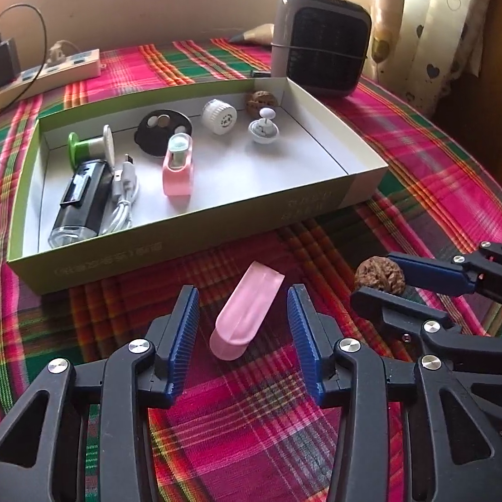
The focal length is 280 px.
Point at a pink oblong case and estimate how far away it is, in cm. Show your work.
Location: (246, 312)
Opposite edges: (226, 303), (262, 323)
Size in the image = sqrt((262 - 226)^2 + (323 - 303)^2) = 41 px
True size: about 1.8 cm
Depth = focal length * true size / size in the image = 280 * 1.8 / 41 = 12.3 cm
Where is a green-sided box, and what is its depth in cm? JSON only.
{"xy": [170, 248], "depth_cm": 14.2}
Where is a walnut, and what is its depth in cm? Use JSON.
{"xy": [379, 274], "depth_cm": 13.1}
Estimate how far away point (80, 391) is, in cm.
6.0
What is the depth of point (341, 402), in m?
0.064
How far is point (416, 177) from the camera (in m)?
0.236
